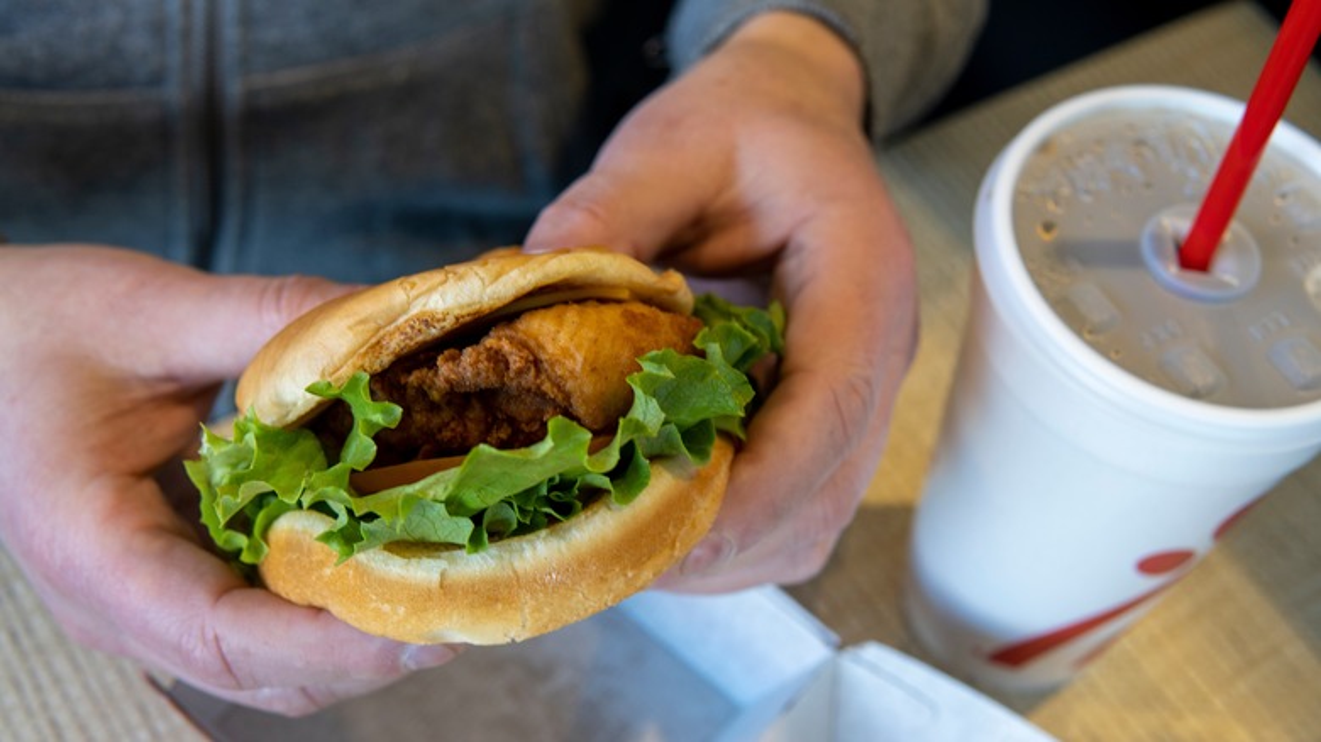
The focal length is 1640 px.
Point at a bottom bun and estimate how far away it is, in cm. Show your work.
Pixel: (503, 568)
Endpoints: (273, 592), (707, 531)
Span in pixels = sqrt((707 - 273)^2 + (592 - 531)^2) = 438 px
Physical span ≈ 9.3 cm
Depth = focal length * physical span / span in pixels = 1640 * 9.3 / 438 = 34.8 cm
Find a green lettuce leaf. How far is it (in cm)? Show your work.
Pixel: (485, 473)
Endpoints: (205, 519), (754, 392)
Span in pixels = sqrt((754 - 205)^2 + (519 - 392)^2) = 563 px
Physical span ≈ 12.0 cm
Depth = focal length * physical span / span in pixels = 1640 * 12.0 / 563 = 35.0 cm
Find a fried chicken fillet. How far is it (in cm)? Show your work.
Pixel: (520, 380)
Endpoints: (324, 437), (700, 322)
Span in pixels = sqrt((700 - 324)^2 + (437 - 322)^2) = 393 px
Physical span ≈ 8.7 cm
Depth = focal length * physical span / span in pixels = 1640 * 8.7 / 393 = 36.3 cm
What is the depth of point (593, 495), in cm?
35.5
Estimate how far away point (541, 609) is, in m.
0.35
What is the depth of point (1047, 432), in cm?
40.1
